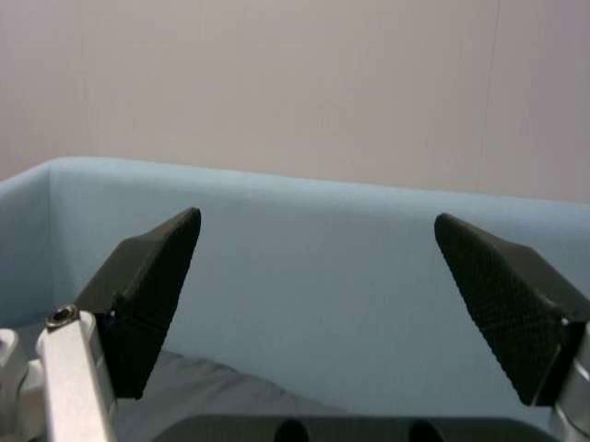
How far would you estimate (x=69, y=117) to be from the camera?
98.2 cm

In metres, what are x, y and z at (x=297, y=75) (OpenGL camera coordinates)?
(0.012, 0.268, -0.727)

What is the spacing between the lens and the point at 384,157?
27.24 inches

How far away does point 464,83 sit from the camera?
62.0cm

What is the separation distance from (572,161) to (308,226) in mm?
530

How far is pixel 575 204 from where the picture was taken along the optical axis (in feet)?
1.830

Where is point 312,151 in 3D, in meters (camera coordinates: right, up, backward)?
(0.049, 0.133, -0.744)

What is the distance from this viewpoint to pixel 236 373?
718 mm

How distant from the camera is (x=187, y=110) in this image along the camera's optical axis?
837mm

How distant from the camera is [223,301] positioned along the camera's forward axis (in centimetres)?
76.4

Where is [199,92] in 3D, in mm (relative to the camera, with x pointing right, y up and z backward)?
(-254, 268, -817)

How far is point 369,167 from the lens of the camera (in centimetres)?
70.6

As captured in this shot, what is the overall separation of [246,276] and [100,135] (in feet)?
2.066

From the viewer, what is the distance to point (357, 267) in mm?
652

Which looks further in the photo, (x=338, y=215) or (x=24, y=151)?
(x=24, y=151)

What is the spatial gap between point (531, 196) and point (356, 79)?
0.410m

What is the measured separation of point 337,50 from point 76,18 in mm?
821

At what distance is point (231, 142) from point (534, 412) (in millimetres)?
803

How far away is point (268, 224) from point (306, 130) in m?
0.199

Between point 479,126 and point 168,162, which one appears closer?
point 479,126

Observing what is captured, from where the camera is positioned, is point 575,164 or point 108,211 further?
point 108,211
